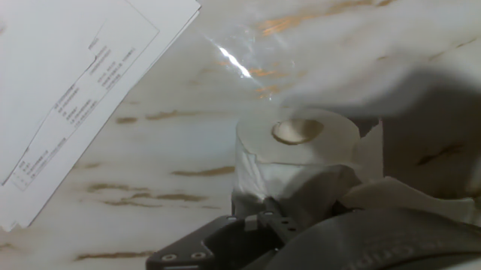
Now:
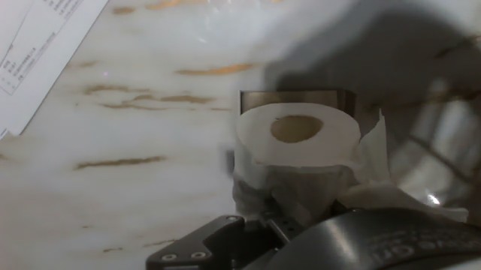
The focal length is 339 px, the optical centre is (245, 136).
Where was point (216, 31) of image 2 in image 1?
[208, 139]
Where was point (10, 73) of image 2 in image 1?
[24, 172]
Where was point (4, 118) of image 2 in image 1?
[15, 211]
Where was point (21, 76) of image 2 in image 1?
[33, 175]
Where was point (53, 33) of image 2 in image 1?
[65, 138]
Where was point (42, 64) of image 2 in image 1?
[53, 165]
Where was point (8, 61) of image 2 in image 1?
[23, 162]
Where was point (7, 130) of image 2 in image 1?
[16, 223]
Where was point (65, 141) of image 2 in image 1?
[68, 234]
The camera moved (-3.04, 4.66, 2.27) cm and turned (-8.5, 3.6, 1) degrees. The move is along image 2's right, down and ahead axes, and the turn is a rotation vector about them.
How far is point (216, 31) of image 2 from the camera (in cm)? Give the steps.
In image 1: (208, 139)
Lens distortion: small
Without the rotation = (208, 139) rotated by (8.5, -3.6, -1) degrees = (185, 89)
Shift in y = 89 − 31 = 58 px
Pixels from centre = 89 − 136 = -47 px
Depth = (focal length × move down − pixels from centre × move ahead) ÷ shift = (339 × 4.66 − (-47) × 2.27) ÷ 58 = (1579.74 − (-106.69)) ÷ 58 = 1686.43 ÷ 58 = 29.1 cm
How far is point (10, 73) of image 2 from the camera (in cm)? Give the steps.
In image 1: (24, 172)
Lens distortion: small
Without the rotation = (24, 172) rotated by (8.5, -3.6, -1) degrees = (-6, 126)
Shift in y = 126 − 73 = 53 px
Pixels from centre = 126 − 136 = -10 px
Depth = (focal length × move down − pixels from centre × move ahead) ÷ shift = (339 × 4.66 − (-10) × 2.27) ÷ 53 = (1579.74 − (-22.7)) ÷ 53 = 1602.44 ÷ 53 = 30.2 cm
